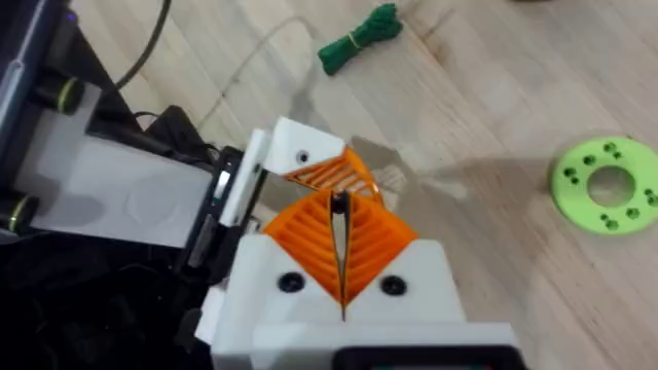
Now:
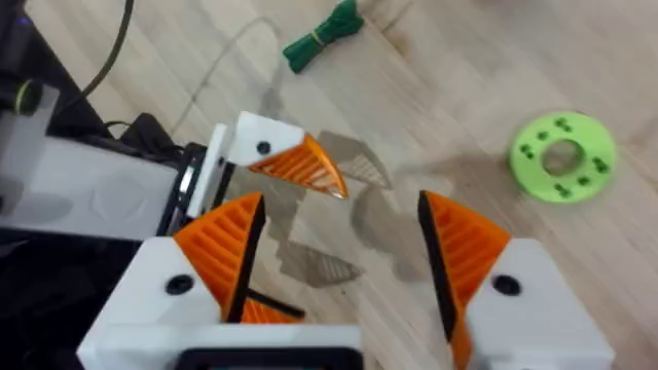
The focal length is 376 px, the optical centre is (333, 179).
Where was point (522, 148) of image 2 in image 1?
[566, 172]
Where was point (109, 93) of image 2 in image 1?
[139, 82]
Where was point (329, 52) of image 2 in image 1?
[365, 56]
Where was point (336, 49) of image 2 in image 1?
[372, 53]
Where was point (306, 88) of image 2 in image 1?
[339, 92]
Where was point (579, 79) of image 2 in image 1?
[634, 101]
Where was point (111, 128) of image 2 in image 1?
[139, 119]
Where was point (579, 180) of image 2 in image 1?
[627, 211]
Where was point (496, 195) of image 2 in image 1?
[531, 218]
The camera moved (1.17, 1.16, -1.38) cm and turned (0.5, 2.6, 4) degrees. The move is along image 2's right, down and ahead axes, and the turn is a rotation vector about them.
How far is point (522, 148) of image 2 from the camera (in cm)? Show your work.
In image 1: (566, 172)
Lens distortion: small
With the camera's turn undone = (566, 172) rotated by (-0.5, -2.6, -4) degrees = (542, 160)
Shift in x = 542 - 522 = 20 px
Pixels from centre = 542 - 333 = 209 px
Depth = (focal length * move right - pixels from centre * move ahead) / shift = (376 * 1.17 - 209 * (-1.38)) / 20 = (439.92 - (-288.42)) / 20 = 728.34 / 20 = 36.4 cm
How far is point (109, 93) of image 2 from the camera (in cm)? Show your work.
In image 1: (139, 82)
Lens distortion: small
With the camera's turn undone = (139, 82) rotated by (-0.5, -2.6, -4) degrees = (111, 98)
Shift in y = 98 - 93 = 5 px, too small to triangulate
Depth by eye: about 53.1 cm
